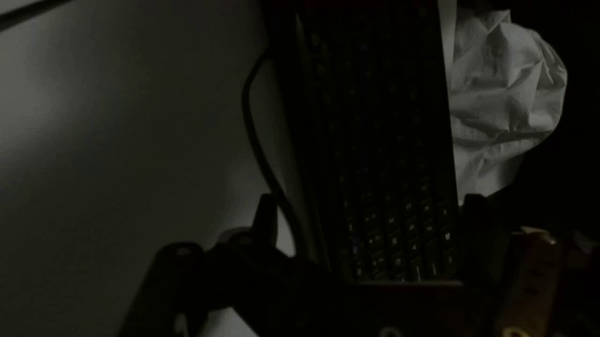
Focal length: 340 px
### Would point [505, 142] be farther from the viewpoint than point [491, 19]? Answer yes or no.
yes

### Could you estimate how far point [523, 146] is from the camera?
65 cm

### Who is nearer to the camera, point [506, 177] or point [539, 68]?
point [539, 68]

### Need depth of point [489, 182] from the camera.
68 cm

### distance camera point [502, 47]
53 cm

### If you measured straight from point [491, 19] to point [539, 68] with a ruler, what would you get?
14 cm

